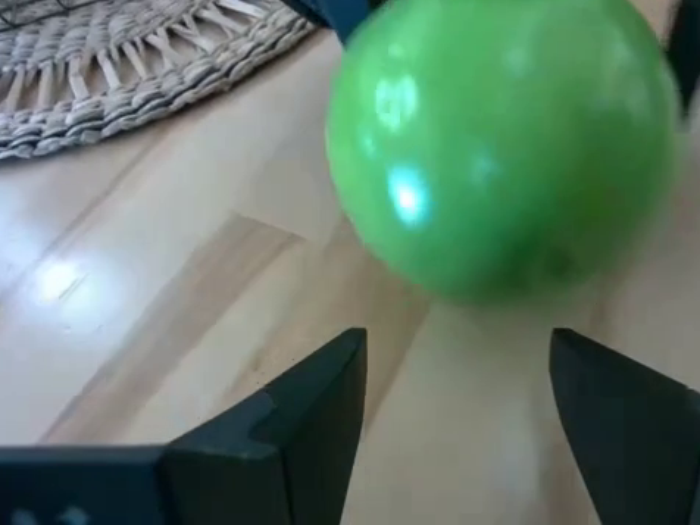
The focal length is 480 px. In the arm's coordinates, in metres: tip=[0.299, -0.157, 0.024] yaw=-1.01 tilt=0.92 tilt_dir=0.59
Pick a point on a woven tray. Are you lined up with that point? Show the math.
Woven tray: pixel (61, 83)
Where the gripper would land, going straight down: (457, 380)
Error right in the image ≈ -0.173 m
Error up in the image ≈ 0.143 m
Image right, in the arm's axes = (cos(yaw), sin(yaw)) = (cos(-1.01), sin(-1.01)) = (0.532, -0.847)
Image up, in the arm's axes = (-sin(yaw), cos(yaw)) = (0.847, 0.532)
Move = error right × image right + error up × image up = -0.173 × (0.532, -0.847) + 0.143 × (0.847, 0.532) = (0.029, 0.223) m
New position = tip + move = (0.299, -0.157) + (0.029, 0.223) = (0.328, 0.066) m
Length of the move = √(0.029² + 0.223²) = 0.225 m
Lined up (within 0.02 m)? 0.225 ≥ 0.02, so no
